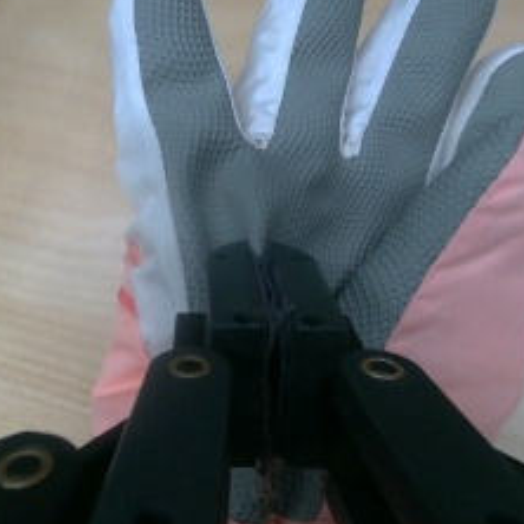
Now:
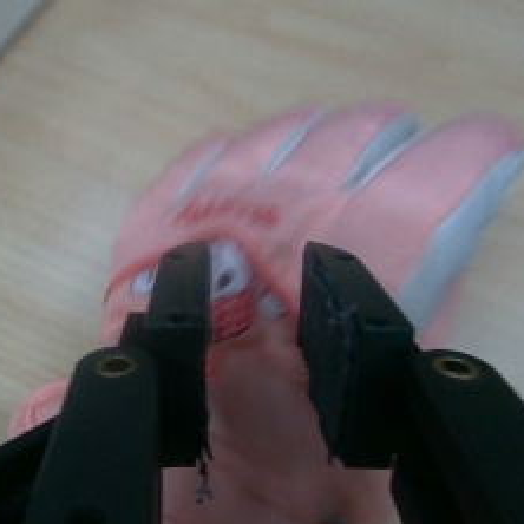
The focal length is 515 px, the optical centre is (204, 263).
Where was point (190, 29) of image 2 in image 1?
hidden
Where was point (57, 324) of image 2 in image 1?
[29, 315]
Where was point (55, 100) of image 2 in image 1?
[6, 96]
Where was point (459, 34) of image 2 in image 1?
out of view
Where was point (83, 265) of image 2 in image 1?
[49, 253]
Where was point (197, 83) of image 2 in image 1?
hidden
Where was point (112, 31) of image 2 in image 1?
[55, 20]
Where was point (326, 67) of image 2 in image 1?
hidden
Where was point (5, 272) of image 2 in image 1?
out of view
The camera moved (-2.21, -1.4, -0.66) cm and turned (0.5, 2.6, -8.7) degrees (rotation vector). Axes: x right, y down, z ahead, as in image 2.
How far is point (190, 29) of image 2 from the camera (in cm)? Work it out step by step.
Same point in image 1: hidden, so can't triangulate
Depth by eye ≈ 28.3 cm
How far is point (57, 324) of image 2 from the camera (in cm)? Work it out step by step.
Same point in image 1: (29, 315)
Lens distortion: small
Without the rotation = (29, 315) rotated by (-0.5, -2.6, 8.7) degrees = (-4, 291)
Disparity in x = -4 − 57 = -61 px
Pixels from centre = -4 − 204 = -208 px
Depth = (focal length × move right − pixels from centre × move ahead) / disparity = (515 × (-2.21) − (-208) × (-0.66)) / (-61) = (-1138.15 − 137.28) / (-61) = -1275.43 / (-61) = 20.9 cm
